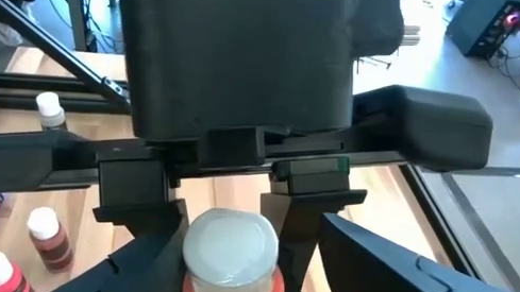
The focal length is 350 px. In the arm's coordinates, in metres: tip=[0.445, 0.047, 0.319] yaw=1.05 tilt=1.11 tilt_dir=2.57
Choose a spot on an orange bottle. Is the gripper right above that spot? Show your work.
Orange bottle: at (231, 285)
Spot straight below the gripper: (260, 230)
Error right in the image ≈ -0.010 m
Error up in the image ≈ -0.019 m
Image right, in the arm's axes = (cos(yaw), sin(yaw)) = (cos(1.05), sin(1.05)) = (0.498, 0.867)
Image up, in the arm's axes = (-sin(yaw), cos(yaw)) = (-0.867, 0.498)
Move = error right × image right + error up × image up = -0.010 × (0.498, 0.867) + (-0.019) × (-0.867, 0.498) = (0.011, -0.018) m
Target = tip + move = (0.445, 0.047) + (0.011, -0.018) = (0.456, 0.029) m
Distance to move = √(0.011² + (-0.018)²) = 0.021 m
Lined up (within 0.02 m)? 0.021 ≥ 0.02, so no
